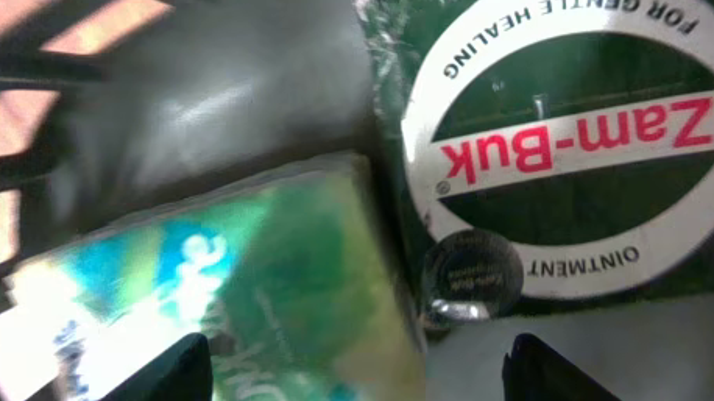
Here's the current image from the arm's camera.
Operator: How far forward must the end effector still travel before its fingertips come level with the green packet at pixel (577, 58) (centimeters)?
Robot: Something like 1.2 cm.
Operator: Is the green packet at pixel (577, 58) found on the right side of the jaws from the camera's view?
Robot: Yes.
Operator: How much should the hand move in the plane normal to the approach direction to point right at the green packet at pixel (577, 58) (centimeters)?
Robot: You'd move 3.7 cm right and 5.5 cm up.
